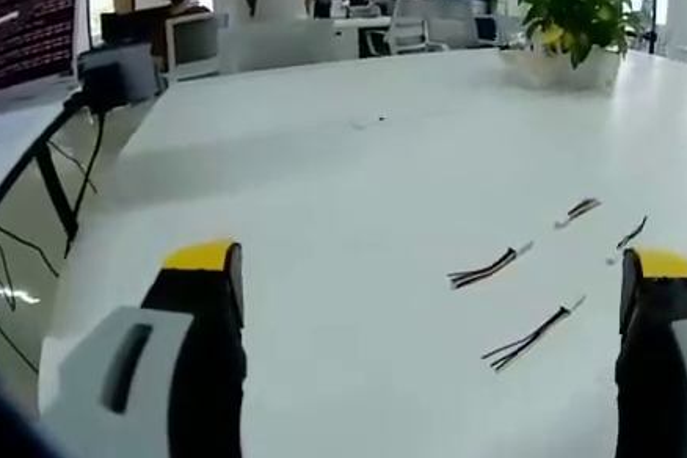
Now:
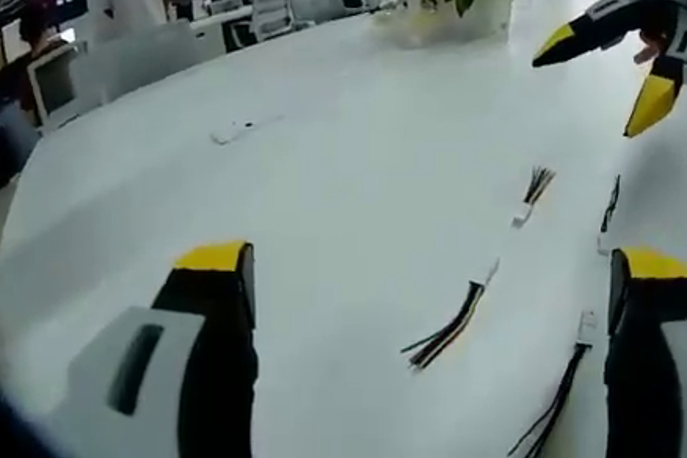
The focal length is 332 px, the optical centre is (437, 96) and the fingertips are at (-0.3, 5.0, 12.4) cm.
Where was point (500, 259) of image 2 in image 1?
[534, 242]
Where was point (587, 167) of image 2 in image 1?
[630, 205]
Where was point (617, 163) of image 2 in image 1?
[654, 207]
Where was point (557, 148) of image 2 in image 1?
[613, 187]
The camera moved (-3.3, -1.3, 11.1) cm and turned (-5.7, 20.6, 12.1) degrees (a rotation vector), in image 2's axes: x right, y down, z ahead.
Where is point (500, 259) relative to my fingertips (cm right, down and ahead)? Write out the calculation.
Match in image 1: (534, 242)
Lens distortion: large, but it mostly cancels out here
With the camera's turn undone = (534, 242) rotated by (5.7, -20.6, -12.1) degrees = (434, 189)
Shift in y = 189 − 259 = -70 px
Pixels from centre = 189 − 96 = 93 px
Depth = (focal length × move down − pixels from centre × move ahead) / shift = (332 × (-1.3) − 93 × 11.1) / (-70) = (-431.6 − 1032.3) / (-70) = -1463.9 / (-70) = 20.9 cm
Right of the camera ≈ 4.3 cm
Down from the camera ≈ 11.4 cm
Offset = (right, down, depth) − fingertips = (4.3, 11.4, 20.9) − (-0.3, 5.0, 12.4) = (4.6, 6.4, 8.5) cm
Between the fingers? no
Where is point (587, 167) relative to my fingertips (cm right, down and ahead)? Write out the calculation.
Match in image 1: (630, 205)
Lens distortion: too large to triangulate
Depth ≈ 29.7 cm
Right of the camera ≈ 14.7 cm
Down from the camera ≈ 6.9 cm
Offset = (right, down, depth) − fingertips = (14.7, 6.9, 29.7) − (-0.3, 5.0, 12.4) = (15.0, 1.9, 17.3) cm
Between the fingers? no
